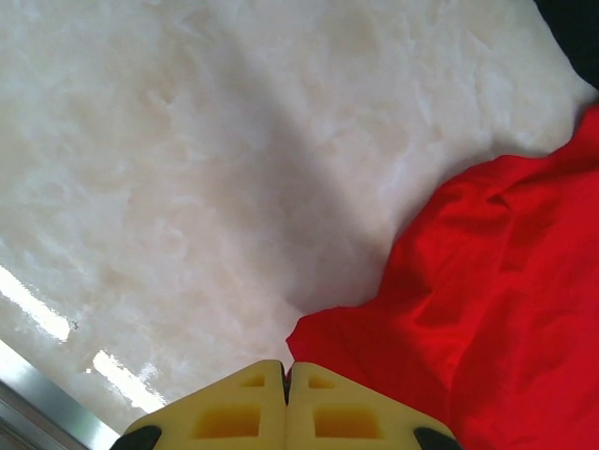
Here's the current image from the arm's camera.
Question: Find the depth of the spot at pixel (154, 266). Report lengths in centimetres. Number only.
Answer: 22.5

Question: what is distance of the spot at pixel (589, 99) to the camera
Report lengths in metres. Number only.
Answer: 0.314

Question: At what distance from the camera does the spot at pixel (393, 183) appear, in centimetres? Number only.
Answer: 26.8

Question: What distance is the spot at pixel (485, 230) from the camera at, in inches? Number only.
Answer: 10.7

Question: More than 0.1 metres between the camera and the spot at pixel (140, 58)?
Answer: yes

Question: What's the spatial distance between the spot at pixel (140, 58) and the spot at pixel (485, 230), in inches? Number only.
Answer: 9.2

